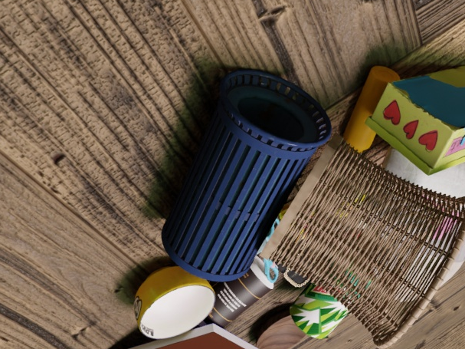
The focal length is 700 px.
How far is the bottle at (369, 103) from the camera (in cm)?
98.6
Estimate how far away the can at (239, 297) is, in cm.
109.9
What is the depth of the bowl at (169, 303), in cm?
102.7
